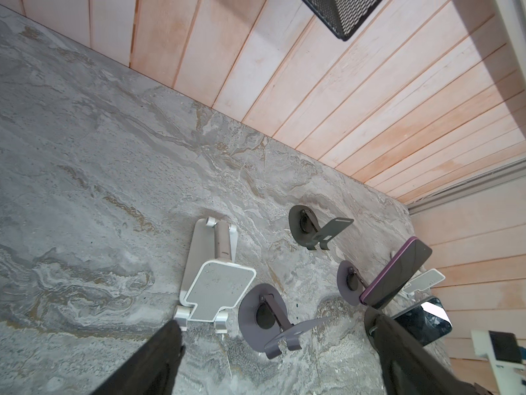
How far should I advance the hand so its fingertips are level with the white folding stand at [215, 281]?
a) 59 mm b) 127 mm
b)
The white folding stand at [215, 281], relative to the gripper: left side or right side?
a) right b) left
b)
